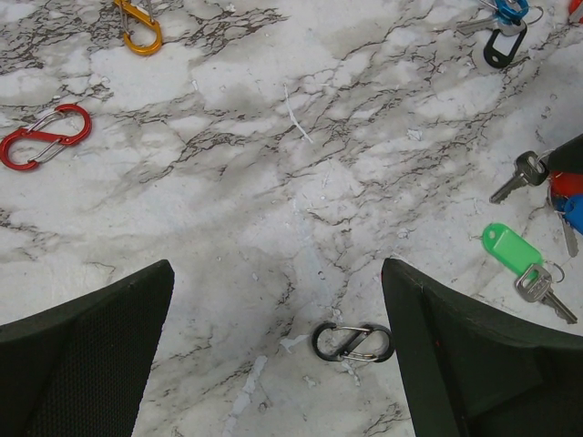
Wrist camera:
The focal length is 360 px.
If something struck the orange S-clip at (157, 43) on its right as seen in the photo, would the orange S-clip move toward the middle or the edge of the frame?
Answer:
The edge
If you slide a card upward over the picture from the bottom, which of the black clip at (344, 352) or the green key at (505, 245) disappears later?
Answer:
The green key
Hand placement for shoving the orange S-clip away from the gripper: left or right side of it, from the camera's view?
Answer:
Right
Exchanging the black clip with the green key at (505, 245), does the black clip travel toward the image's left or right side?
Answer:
Right
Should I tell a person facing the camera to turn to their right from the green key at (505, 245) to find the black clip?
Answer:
Yes
